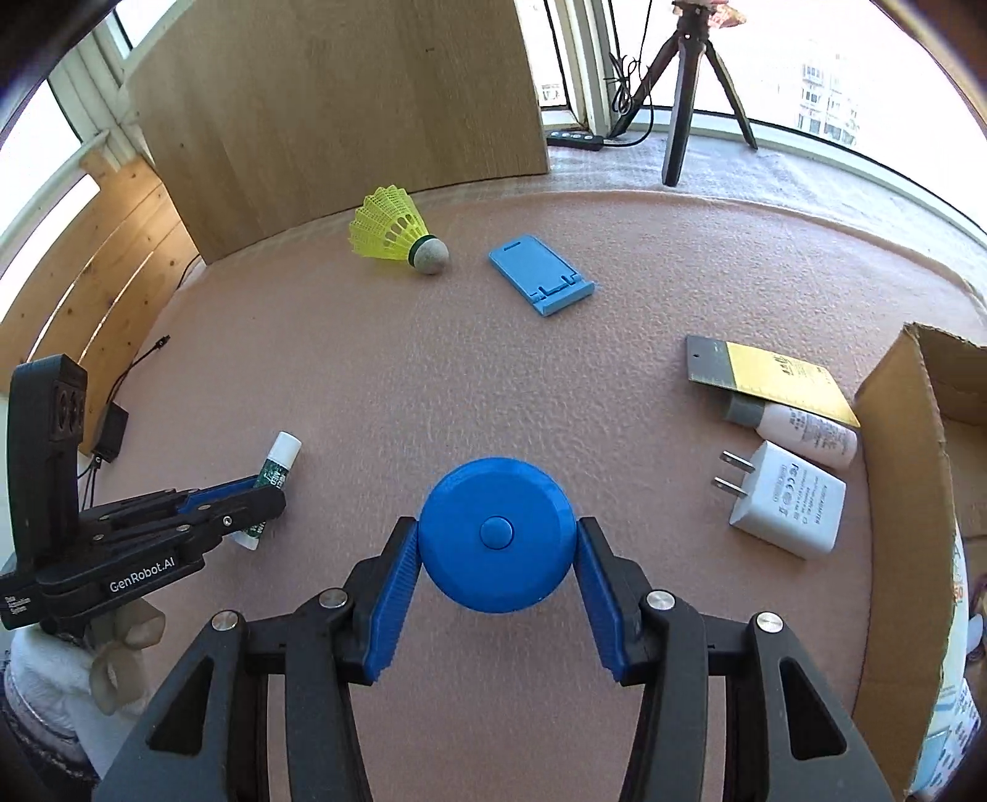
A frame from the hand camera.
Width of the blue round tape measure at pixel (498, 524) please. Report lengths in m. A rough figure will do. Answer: It measures about 0.05m.
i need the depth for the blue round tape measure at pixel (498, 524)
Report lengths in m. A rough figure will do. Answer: About 0.11m from the camera.
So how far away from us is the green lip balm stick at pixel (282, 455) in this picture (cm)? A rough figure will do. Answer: Roughly 19cm from the viewpoint.
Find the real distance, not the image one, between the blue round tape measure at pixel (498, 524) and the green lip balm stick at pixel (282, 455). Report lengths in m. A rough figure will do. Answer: Around 0.14m.
